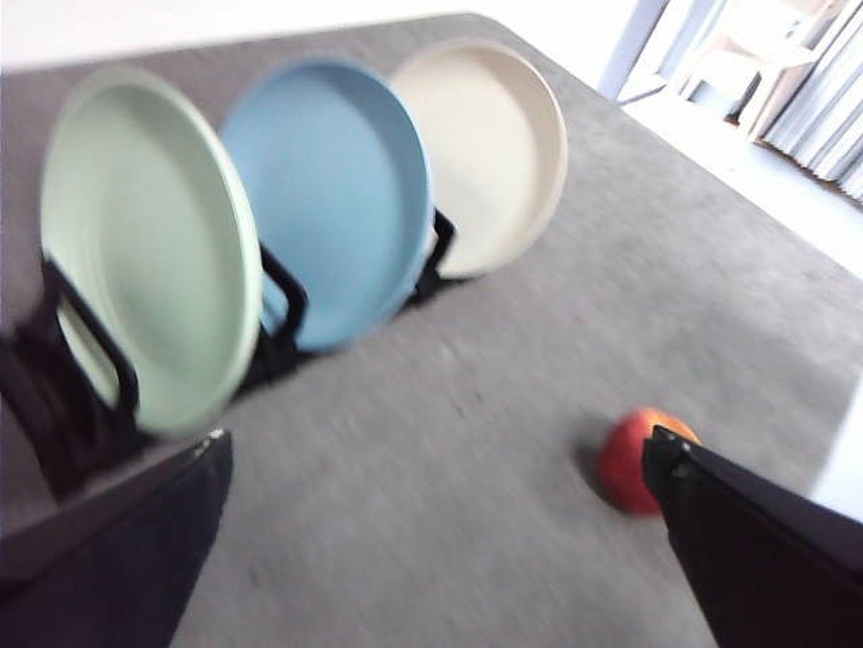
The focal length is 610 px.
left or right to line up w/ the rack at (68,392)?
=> left
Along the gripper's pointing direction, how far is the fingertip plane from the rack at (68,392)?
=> 23.4 centimeters
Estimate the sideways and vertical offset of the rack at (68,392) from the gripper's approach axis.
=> 23.5 centimeters left, 10.4 centimeters down
